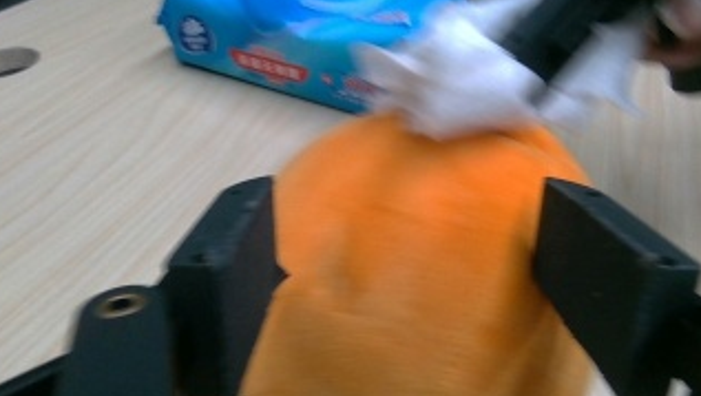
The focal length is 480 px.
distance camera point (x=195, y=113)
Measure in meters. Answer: ~0.323 m.
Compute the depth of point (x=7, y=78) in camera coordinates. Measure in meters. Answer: ~0.353 m.
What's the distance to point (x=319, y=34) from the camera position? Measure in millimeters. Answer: ~291 mm.
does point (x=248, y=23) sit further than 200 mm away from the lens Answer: Yes.
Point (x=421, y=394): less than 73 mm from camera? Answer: No.
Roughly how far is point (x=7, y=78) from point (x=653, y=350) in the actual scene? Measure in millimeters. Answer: ~424 mm.
